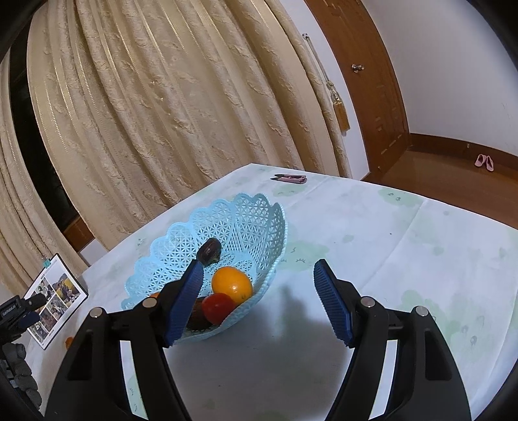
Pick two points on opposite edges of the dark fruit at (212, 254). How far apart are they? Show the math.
True span ≈ 3.0 cm
Edges: (202, 245), (219, 260)
Span in pixels = √((219 − 202)² + (260 − 245)²) = 23 px
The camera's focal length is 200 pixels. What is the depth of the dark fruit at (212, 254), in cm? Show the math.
Distance from the camera = focal length × true span / span in pixels = 200 × 3.0 / 23 = 26.1 cm
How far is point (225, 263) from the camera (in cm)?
24.9
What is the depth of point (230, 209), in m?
0.282
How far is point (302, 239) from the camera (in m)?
0.231
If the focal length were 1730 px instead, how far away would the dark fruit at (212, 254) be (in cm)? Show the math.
Distance from the camera = focal length × true span / span in pixels = 1730 × 3.0 / 23 = 225.7 cm
